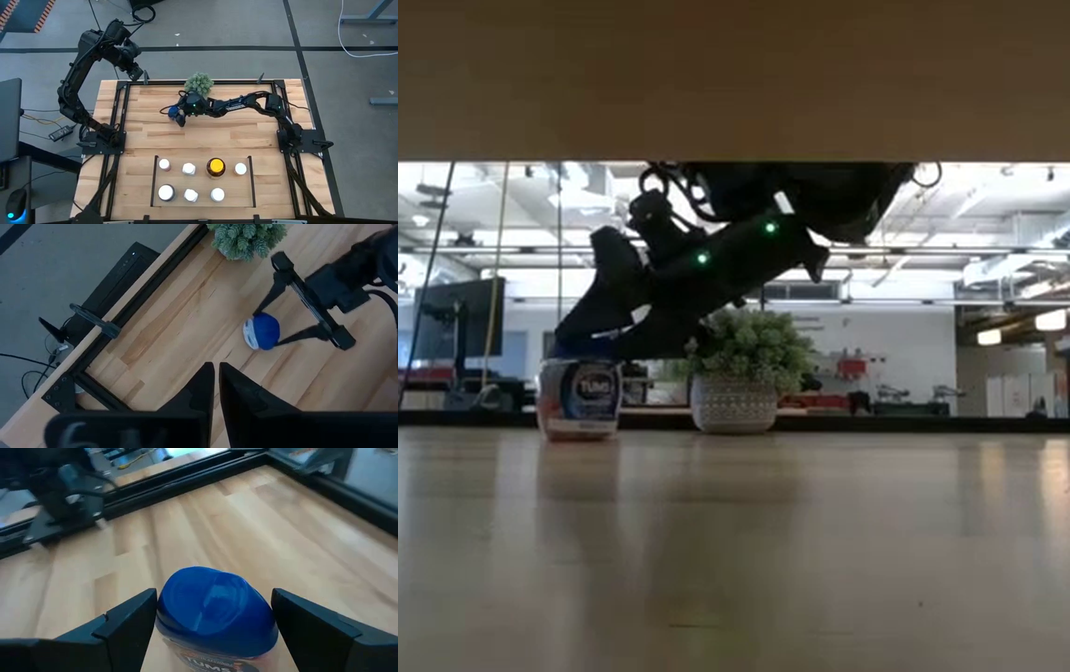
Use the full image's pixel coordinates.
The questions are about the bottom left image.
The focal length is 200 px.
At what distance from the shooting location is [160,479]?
377 millimetres

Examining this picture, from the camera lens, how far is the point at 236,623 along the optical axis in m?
0.089

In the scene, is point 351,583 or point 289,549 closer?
point 351,583

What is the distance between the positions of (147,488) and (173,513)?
98mm

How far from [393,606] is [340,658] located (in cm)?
15.3

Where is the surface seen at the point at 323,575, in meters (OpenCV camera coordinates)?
(0.122, 0.014, 0.194)

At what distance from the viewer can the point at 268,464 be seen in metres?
0.367

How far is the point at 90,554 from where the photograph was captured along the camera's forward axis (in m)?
0.291

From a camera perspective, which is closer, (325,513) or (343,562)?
(343,562)

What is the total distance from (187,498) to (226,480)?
7.9cm

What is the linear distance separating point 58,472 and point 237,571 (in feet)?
0.966

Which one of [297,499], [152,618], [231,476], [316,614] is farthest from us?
[231,476]

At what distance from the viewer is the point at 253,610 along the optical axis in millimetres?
93

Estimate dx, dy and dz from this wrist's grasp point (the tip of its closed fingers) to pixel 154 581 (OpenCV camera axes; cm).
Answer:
(-6.0, 0.4, 12.3)

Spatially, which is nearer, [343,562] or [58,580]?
[343,562]

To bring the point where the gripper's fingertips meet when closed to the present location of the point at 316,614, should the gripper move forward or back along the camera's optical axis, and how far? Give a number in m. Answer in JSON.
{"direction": "back", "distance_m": 0.036}

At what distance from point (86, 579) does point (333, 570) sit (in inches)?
11.16

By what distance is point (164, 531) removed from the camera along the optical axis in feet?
0.959

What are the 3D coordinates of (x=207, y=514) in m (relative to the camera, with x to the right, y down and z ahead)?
(0.015, -0.070, 0.300)

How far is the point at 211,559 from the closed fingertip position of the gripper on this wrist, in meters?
0.131

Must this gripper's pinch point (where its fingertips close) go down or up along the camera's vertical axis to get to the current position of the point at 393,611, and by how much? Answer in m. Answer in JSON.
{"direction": "down", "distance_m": 0.022}

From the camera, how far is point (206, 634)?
8.8 centimetres

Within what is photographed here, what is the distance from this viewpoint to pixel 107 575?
254 mm

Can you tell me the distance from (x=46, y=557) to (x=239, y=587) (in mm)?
330

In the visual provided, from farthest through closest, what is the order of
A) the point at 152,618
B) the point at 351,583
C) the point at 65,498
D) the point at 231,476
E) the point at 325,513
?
the point at 231,476
the point at 65,498
the point at 325,513
the point at 351,583
the point at 152,618

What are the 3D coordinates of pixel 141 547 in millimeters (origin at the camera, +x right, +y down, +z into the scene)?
(-77, -20, 278)

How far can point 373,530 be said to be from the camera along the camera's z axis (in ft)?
0.718
